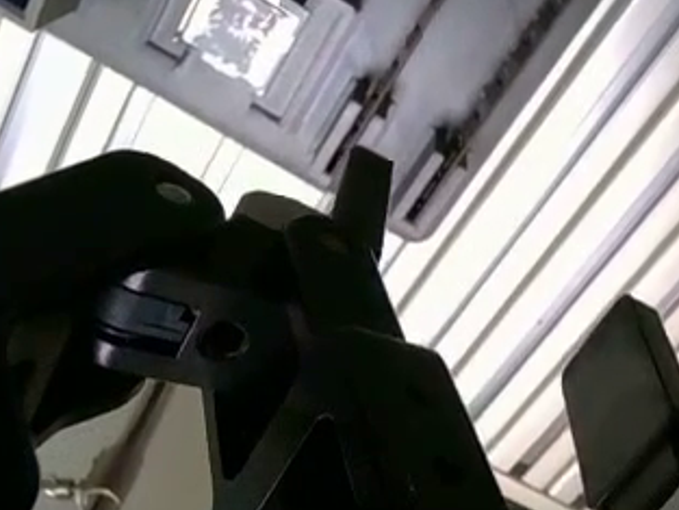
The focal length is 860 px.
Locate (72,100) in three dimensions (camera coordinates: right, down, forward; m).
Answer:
(-0.104, -0.060, 0.360)

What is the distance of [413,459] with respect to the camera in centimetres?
7.7

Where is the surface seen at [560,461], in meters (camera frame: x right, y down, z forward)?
(0.110, 0.103, 0.413)

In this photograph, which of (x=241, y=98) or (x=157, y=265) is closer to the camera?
(x=157, y=265)

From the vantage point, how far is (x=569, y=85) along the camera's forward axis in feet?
1.076

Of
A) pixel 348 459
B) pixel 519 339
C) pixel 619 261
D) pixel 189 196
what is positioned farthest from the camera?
pixel 519 339

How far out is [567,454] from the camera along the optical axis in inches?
16.17

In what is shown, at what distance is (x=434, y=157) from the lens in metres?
0.320

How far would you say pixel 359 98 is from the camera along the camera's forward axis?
0.331m

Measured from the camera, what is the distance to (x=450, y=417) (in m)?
0.085

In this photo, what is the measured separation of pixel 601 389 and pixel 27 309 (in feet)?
0.299

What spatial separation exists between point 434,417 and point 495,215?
0.923 ft

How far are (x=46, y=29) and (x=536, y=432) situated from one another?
27.4 cm

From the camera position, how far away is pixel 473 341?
38.8 centimetres

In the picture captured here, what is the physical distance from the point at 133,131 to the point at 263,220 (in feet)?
0.842

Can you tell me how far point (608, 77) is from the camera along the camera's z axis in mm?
324

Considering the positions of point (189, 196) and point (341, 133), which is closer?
point (189, 196)

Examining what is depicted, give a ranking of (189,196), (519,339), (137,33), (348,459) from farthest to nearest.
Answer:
(519,339) > (137,33) > (189,196) > (348,459)

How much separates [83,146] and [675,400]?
29.9 centimetres

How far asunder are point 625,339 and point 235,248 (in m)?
0.068

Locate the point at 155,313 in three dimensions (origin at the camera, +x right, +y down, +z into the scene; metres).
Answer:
(-0.020, 0.007, 0.098)

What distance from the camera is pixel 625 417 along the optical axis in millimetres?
127

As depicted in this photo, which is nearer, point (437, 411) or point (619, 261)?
point (437, 411)
